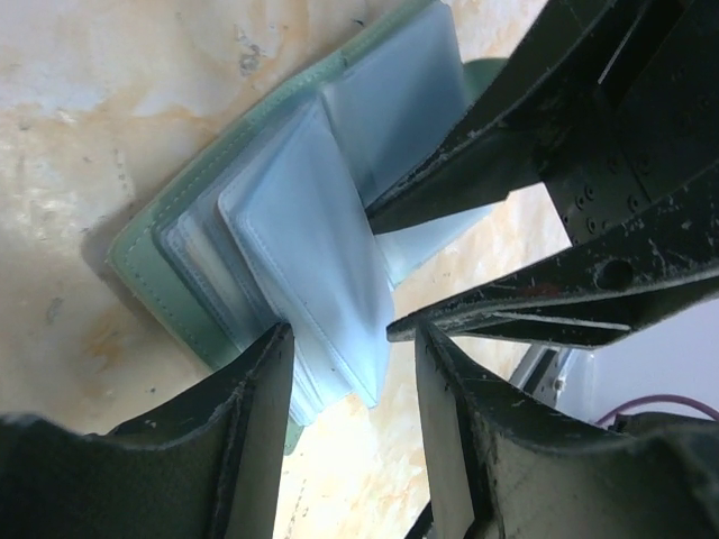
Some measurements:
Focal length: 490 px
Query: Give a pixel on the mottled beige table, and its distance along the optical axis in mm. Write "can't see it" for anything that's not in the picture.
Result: column 3, row 168, 97 millimetres
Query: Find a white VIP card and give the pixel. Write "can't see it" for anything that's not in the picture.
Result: can't see it
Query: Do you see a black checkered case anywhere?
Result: no
